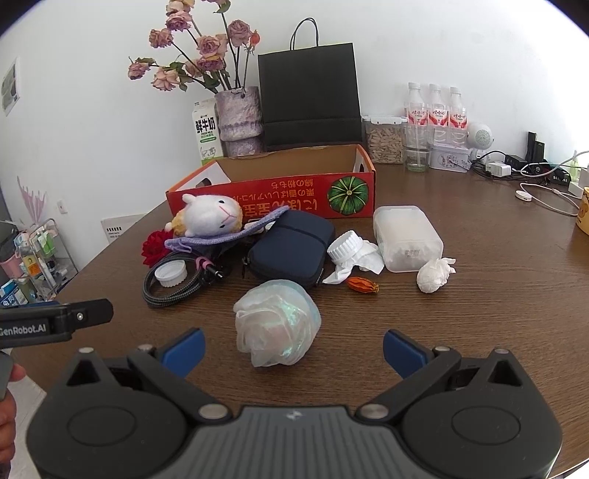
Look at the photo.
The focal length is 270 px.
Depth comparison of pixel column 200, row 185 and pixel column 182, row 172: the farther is pixel column 182, row 172.
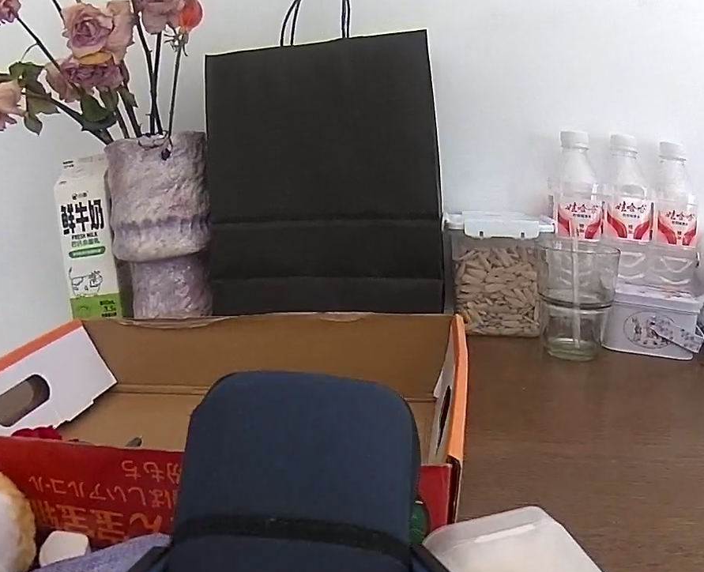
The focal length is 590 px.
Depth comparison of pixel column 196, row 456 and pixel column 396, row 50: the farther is pixel column 396, row 50.
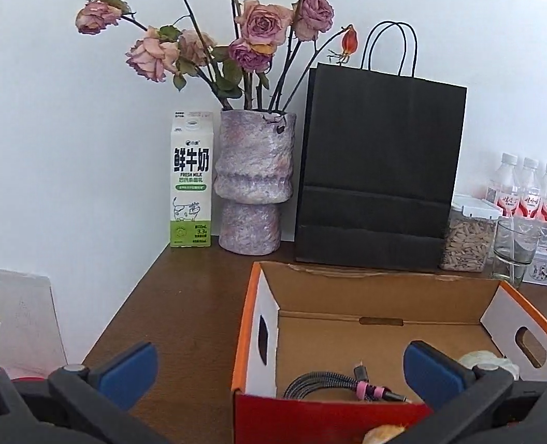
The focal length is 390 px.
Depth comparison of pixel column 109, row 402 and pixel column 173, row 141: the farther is pixel column 173, row 141.
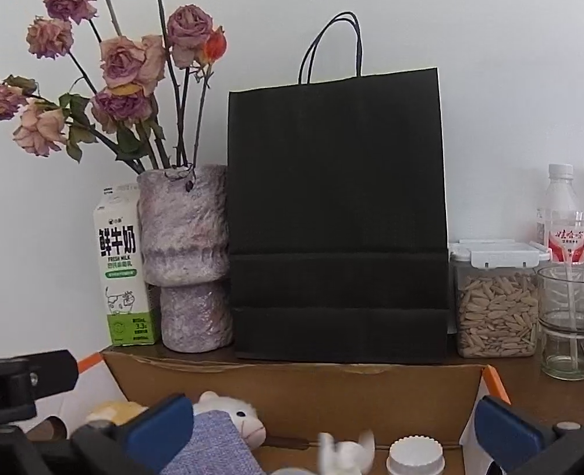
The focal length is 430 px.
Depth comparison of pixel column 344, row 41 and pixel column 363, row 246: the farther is pixel column 344, row 41.
